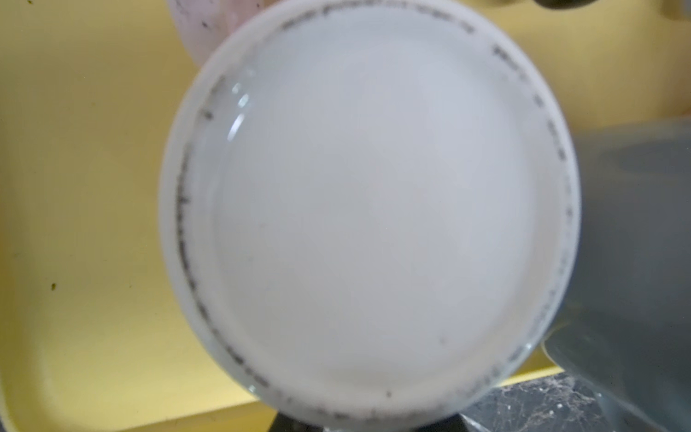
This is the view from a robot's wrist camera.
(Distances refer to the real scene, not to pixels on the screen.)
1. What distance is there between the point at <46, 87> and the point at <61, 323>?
My estimate is 9 centimeters.
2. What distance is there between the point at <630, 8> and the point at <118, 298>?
My estimate is 25 centimeters.
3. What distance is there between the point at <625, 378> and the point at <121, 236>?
My estimate is 18 centimeters.
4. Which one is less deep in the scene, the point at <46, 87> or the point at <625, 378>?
The point at <625, 378>, it seems.
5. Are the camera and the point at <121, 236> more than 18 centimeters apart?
No.
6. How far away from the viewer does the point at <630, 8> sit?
13 centimeters.
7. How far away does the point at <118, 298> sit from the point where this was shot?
It's roughly 14 centimeters from the lens.
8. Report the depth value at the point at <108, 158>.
Around 13 centimeters.
